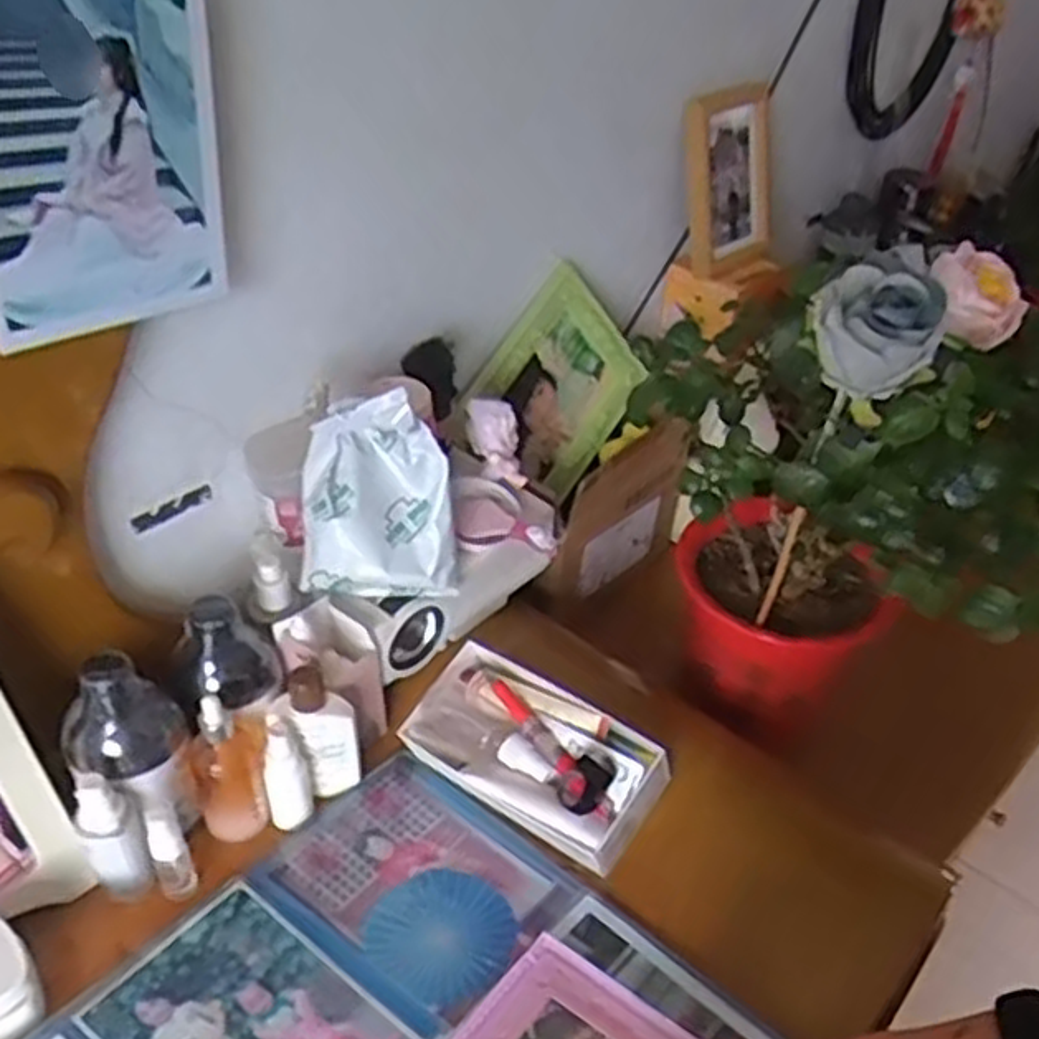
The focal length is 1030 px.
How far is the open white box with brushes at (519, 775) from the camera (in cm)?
75.1
